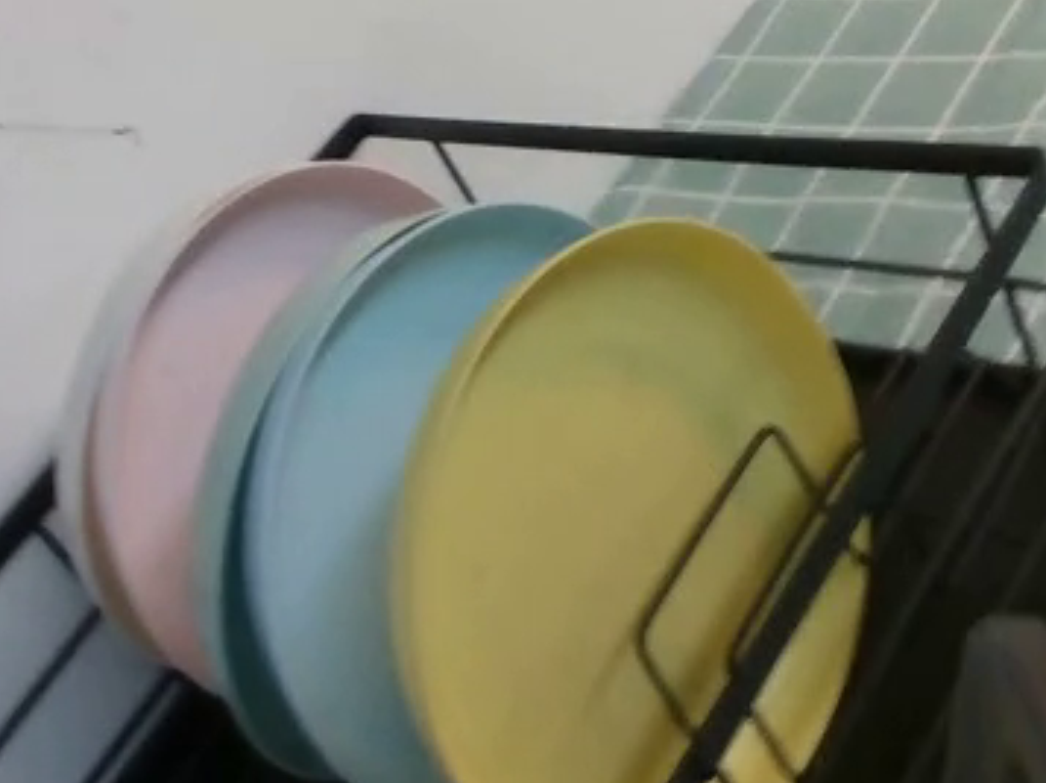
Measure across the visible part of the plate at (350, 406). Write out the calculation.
Physical span ≈ 15.9 cm
Opposite edges: (332, 770), (448, 213)
Span in pixels = √((448 - 332)² + (770 - 213)²) = 569 px
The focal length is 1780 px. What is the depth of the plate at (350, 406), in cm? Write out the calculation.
Depth = focal length · physical span / span in pixels = 1780 · 15.9 / 569 = 49.7 cm
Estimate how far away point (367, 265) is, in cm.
50.2
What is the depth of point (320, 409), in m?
0.496
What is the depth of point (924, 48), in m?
0.797
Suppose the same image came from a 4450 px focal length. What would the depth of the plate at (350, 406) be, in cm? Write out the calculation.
Depth = focal length · physical span / span in pixels = 4450 · 15.9 / 569 = 124.3 cm
